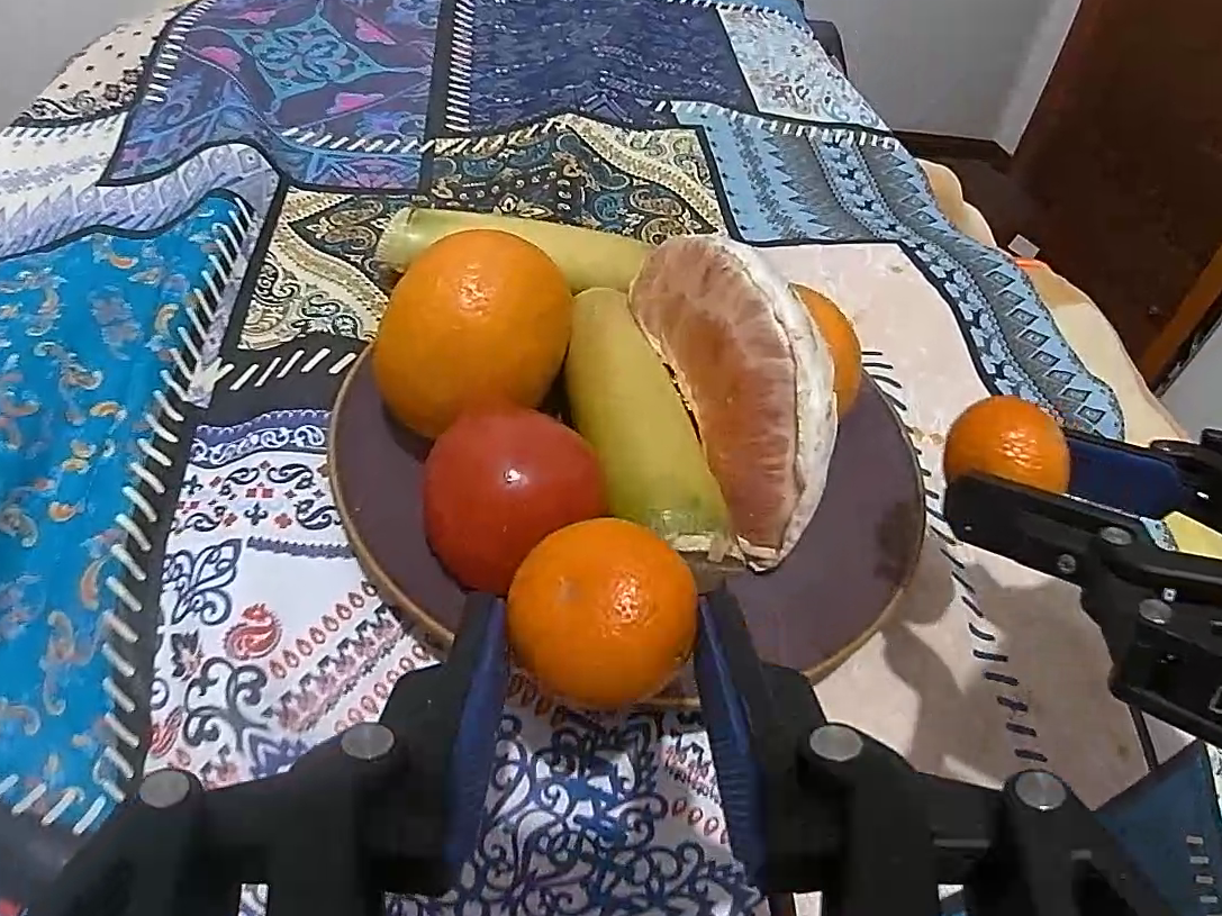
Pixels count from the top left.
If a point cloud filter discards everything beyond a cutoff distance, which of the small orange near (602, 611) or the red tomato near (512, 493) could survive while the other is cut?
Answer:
the small orange
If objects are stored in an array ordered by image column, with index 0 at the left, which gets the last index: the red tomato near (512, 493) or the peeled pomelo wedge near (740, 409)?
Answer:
the peeled pomelo wedge
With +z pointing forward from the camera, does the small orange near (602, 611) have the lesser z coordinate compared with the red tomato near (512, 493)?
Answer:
yes
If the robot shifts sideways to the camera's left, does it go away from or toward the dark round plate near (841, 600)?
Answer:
away from
